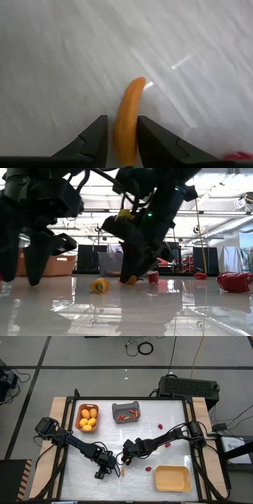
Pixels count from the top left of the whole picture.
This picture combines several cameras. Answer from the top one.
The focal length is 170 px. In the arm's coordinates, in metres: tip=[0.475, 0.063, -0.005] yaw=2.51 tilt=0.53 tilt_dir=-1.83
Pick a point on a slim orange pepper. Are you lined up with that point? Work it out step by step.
Slim orange pepper: at (129, 120)
Going straight down, the gripper lands at: (123, 120)
Error right in the picture ≈ 0.004 m
Error up in the picture ≈ 0.002 m
Picture right, in the arm's axes = (cos(yaw), sin(yaw)) = (cos(2.51), sin(2.51)) = (-0.807, 0.590)
Picture up, in the arm's axes = (-sin(yaw), cos(yaw)) = (-0.590, -0.807)
Move = error right × picture right + error up × picture up = 0.004 × (-0.807, 0.590) + 0.002 × (-0.590, -0.807) = (-0.004, 0.001) m
Target = tip + move = (0.475, 0.063) + (-0.004, 0.001) = (0.471, 0.064) m
Distance to move = √((-0.004)² + 0.001²) = 0.004 m
Lined up (within 0.02 m)? 0.004 < 0.02, so yes
